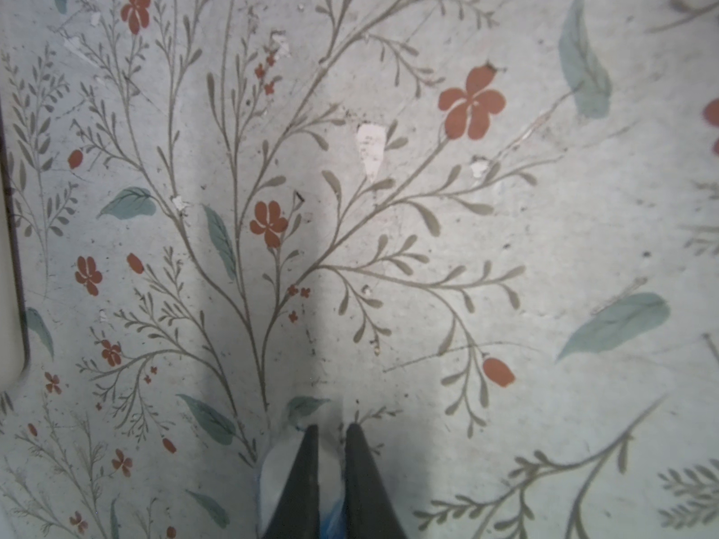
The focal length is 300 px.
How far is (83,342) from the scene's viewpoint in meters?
0.137

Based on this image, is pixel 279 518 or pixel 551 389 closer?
pixel 279 518

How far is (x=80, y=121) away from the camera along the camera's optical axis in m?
0.116

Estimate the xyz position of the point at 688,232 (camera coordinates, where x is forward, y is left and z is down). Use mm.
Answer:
(89, -87, -9)

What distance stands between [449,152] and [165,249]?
0.114 m

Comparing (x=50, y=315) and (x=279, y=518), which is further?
(x=50, y=315)

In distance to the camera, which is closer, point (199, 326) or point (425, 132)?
point (425, 132)

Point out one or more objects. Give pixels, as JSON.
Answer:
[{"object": "blue-capped tube", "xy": [331, 510]}]

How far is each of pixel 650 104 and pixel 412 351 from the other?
9.0cm

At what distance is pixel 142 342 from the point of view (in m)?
0.130

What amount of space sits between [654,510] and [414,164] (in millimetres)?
126

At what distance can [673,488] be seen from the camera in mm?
101

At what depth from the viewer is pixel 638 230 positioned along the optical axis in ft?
0.296

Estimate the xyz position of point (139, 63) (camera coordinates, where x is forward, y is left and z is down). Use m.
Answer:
(0.107, 0.084, -0.073)

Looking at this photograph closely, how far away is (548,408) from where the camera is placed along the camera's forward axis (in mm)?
103

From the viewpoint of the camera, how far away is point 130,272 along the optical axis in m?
0.125

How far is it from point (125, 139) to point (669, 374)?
20.0 centimetres

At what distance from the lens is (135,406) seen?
0.138 m
